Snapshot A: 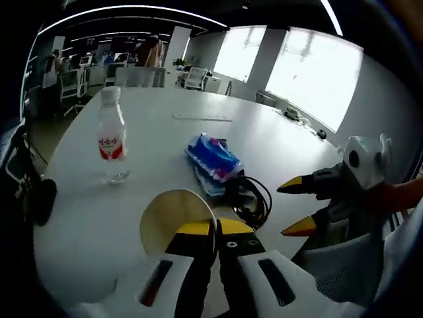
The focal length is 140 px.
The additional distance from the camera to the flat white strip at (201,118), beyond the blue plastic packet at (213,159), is 0.269 meters.
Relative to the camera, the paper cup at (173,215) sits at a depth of 0.104 meters.
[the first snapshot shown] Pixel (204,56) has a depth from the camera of 4.317 meters.
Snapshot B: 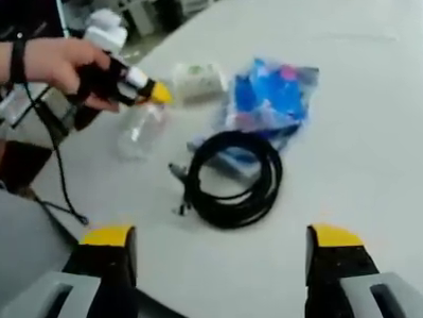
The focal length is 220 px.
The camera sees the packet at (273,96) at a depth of 0.303 meters.
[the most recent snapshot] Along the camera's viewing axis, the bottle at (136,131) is 0.363 meters out.
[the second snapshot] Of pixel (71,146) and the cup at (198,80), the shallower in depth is the cup at (198,80).
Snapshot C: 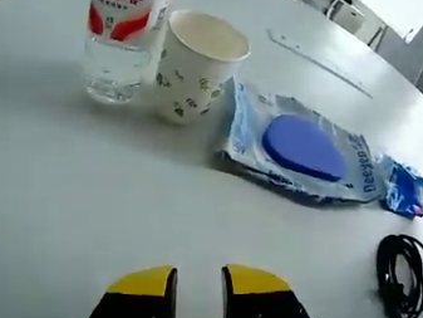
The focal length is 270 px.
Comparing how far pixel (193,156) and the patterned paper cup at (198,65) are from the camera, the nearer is the patterned paper cup at (198,65).
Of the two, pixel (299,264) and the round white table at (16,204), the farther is pixel (299,264).
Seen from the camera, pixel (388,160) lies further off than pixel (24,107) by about 0.125 meters.
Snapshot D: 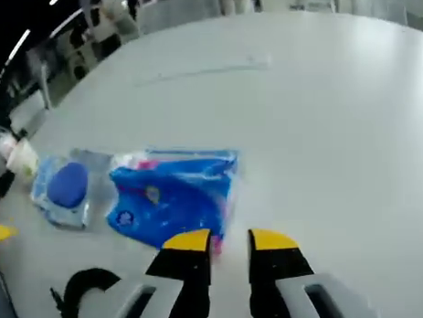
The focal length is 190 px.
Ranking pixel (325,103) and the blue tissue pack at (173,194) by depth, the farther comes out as pixel (325,103).
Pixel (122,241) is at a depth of 0.170 meters.
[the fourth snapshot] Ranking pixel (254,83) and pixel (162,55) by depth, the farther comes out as pixel (162,55).
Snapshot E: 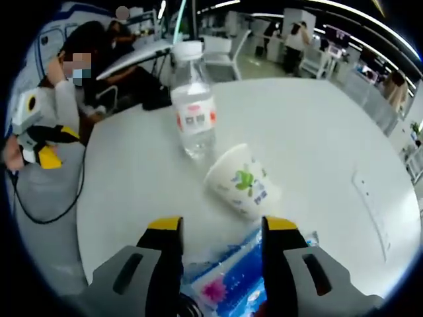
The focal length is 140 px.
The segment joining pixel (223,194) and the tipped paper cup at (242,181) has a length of 0.028 meters.
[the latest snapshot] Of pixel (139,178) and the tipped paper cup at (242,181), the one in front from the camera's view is the tipped paper cup at (242,181).
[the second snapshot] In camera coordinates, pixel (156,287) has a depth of 0.204 meters.
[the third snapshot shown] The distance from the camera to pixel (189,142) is 0.219 meters.
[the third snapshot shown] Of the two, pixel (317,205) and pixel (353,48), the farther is pixel (353,48).
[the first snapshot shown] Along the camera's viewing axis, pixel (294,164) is 0.503 meters out.
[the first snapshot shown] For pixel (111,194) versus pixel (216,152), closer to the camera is pixel (111,194).
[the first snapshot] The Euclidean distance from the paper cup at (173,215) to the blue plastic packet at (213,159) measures 0.226 meters.
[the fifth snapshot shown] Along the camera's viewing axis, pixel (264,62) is 2.906 meters out.
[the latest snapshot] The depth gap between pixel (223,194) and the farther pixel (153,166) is 0.068 meters.
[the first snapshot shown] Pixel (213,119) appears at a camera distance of 0.617 meters.
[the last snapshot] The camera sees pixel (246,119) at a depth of 0.298 meters.
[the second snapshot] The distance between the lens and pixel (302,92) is 0.300 meters.
